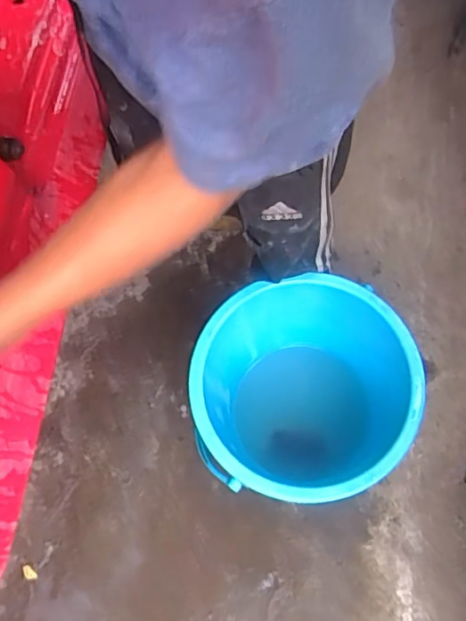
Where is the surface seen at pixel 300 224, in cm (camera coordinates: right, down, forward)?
(7.7, -9.7, 62.3)

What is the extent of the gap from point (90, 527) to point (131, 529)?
77 millimetres

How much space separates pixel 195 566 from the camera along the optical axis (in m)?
1.01

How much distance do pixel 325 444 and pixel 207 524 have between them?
26.6 centimetres

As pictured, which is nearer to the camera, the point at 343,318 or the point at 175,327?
the point at 343,318

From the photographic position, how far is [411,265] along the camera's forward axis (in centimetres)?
118.5

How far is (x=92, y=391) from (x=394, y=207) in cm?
76.0

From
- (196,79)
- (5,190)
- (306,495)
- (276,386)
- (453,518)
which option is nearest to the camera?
(196,79)

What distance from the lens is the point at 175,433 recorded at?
1110 mm

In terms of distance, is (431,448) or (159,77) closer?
(159,77)

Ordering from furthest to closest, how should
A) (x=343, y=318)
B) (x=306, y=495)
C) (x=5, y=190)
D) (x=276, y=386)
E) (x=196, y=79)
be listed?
(x=276, y=386) → (x=343, y=318) → (x=306, y=495) → (x=5, y=190) → (x=196, y=79)

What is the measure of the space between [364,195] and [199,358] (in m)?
0.61

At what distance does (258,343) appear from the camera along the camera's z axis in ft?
3.08

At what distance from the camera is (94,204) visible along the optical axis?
1.282 feet

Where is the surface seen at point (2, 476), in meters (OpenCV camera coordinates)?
(-0.219, 0.158, 0.545)

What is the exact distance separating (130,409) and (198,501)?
0.23 m

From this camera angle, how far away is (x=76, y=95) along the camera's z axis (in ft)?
2.27

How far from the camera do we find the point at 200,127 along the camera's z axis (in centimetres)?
29.0

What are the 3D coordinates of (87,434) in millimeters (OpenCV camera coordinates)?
(-283, 243, 1110)

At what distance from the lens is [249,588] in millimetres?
992

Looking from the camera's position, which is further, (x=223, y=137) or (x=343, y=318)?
(x=343, y=318)

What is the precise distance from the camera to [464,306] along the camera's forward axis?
44.47 inches

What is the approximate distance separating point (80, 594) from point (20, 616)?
10.7 centimetres
